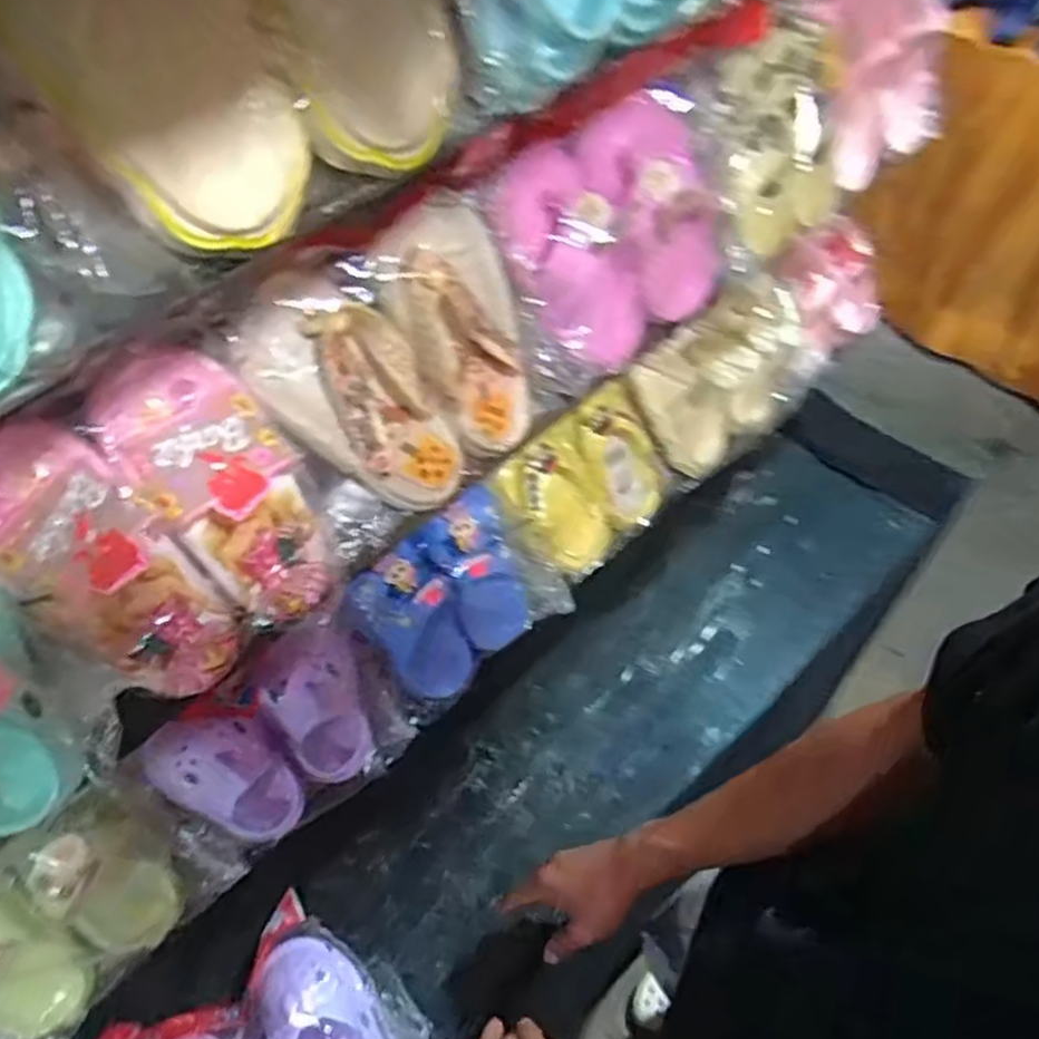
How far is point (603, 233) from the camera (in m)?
0.56
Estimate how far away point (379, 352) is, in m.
0.50
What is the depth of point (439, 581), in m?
0.67
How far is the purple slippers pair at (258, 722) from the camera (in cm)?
63.8
